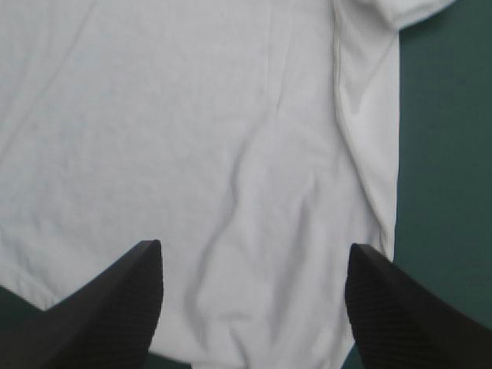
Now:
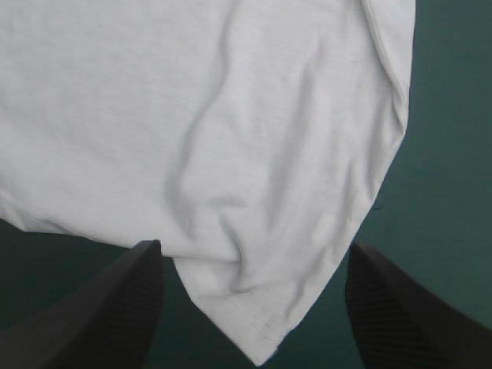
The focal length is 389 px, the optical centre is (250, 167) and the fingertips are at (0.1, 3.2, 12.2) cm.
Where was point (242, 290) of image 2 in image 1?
out of view
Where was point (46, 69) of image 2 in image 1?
[93, 196]
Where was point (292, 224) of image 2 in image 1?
[294, 337]
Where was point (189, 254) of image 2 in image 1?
[204, 360]
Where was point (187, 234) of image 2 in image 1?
[201, 344]
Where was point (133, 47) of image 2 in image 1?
[162, 181]
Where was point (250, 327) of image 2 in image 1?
out of view
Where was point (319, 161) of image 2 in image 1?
[317, 282]
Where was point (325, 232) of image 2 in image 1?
[324, 345]
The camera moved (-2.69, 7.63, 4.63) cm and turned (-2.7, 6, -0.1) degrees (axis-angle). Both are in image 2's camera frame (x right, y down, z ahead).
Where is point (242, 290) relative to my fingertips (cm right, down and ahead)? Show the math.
In image 1: out of view, so can't triangulate
Depth ≈ 25.2 cm
Right of the camera = (x - centre x) × depth / focal length = (242 - 250) × 25.2 / 389 = -0.5 cm
Down from the camera = (y - centre y) × depth / focal length = (290 - 167) × 25.2 / 389 = 8.0 cm
Offset = (right, down, depth) - fingertips = (-0.5, 8.0, 25.2) - (0.1, 3.2, 12.2) = (-0.6, 4.8, 13.0) cm
Is that point where the fingertips would close? no
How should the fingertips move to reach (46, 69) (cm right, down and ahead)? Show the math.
In image 1: (93, 196)
Lens distortion: small
Corrected for the turn = (93, 196) rotated by (2.7, -6, 0.1) degrees = (44, 178)
Parallax in y = 178 - 69 = 109 px
Pixels from centre = 178 - 167 = 11 px
Depth = (focal length × move down - pixels from centre × move ahead) / parallax = (389 × 7.63 - 11 × 4.63) / 109 = (2968.07 - 50.93) / 109 = 2917.14 / 109 = 26.8 cm
Right of the camera ≈ -13.8 cm
Down from the camera ≈ -6.7 cm
Offset = (right, down, depth) - fingertips = (-13.8, -6.7, 26.8) - (0.1, 3.2, 12.2) = (-13.9, -9.9, 14.6) cm
Is that point where the fingertips would close? no
